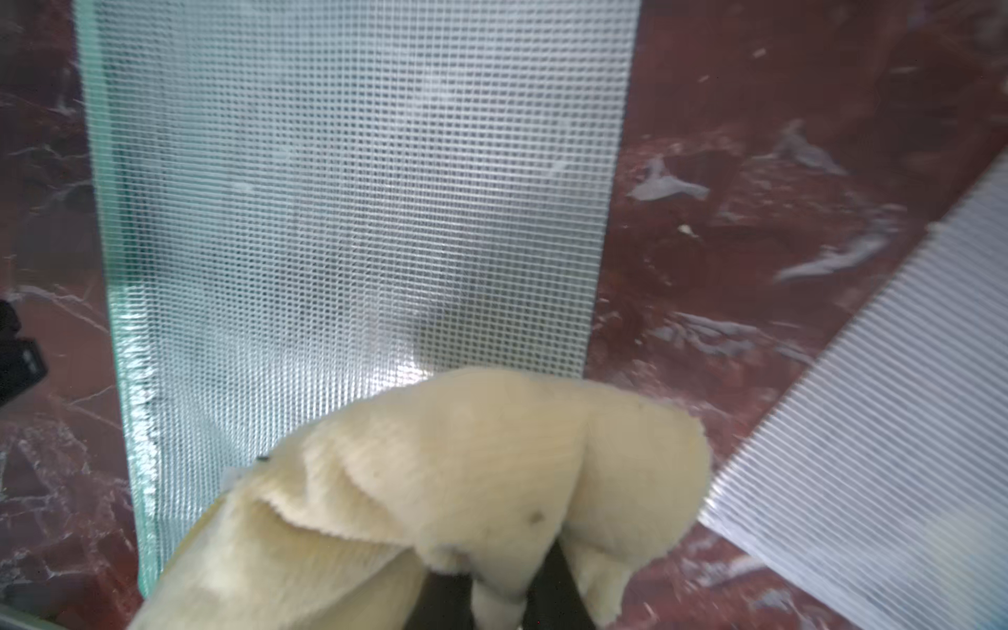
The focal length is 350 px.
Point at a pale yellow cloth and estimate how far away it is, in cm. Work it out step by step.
Pixel: (323, 563)
Edge pixels: (221, 499), (703, 499)
Size in pixels = 703 - 221 = 482 px
Physical size ≈ 11.3 cm
Distance = focal length × physical size / size in pixels = 350 × 11.3 / 482 = 8.2 cm
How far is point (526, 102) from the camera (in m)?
0.132
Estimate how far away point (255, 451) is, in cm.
18.7
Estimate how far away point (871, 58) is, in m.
0.110
